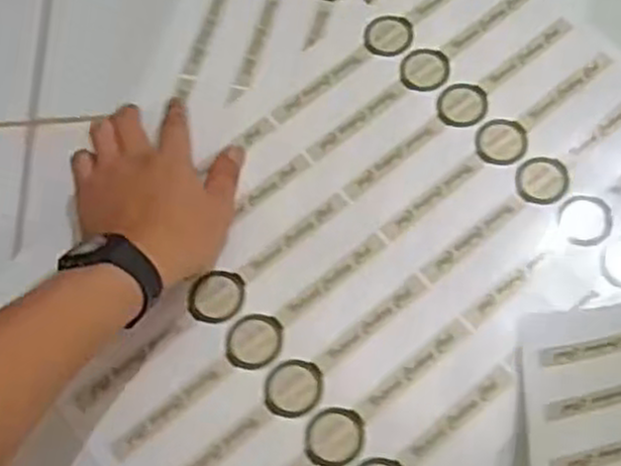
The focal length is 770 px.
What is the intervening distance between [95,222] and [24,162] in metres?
0.123

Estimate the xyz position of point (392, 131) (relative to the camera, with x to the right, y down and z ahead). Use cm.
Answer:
(6.3, -7.6, 57.7)

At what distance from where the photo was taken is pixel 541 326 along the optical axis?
498mm

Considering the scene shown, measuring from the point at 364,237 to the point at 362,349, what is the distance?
0.275ft

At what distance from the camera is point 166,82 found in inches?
24.47

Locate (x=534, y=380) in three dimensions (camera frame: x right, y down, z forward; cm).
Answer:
(14.5, 9.5, 47.7)

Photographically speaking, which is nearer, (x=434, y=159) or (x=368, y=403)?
(x=368, y=403)

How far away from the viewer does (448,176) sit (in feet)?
1.825

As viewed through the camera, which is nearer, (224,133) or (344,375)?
(344,375)

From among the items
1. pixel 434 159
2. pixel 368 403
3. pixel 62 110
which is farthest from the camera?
pixel 62 110

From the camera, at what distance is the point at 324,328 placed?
520 mm

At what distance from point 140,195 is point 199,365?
119 mm

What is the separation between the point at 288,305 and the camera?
531 mm

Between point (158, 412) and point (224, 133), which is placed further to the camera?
point (224, 133)

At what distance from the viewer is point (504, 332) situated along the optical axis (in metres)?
0.502

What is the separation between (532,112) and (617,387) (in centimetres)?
22.4

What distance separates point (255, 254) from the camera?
0.547 meters

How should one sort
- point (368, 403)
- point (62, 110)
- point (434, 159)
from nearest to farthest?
point (368, 403) → point (434, 159) → point (62, 110)

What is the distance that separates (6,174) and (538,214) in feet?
1.288

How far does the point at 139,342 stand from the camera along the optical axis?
1.727 feet

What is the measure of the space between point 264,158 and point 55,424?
0.232 m

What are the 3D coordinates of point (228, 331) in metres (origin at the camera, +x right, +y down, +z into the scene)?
(-0.054, 0.068, 0.530)

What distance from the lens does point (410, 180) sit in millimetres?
558
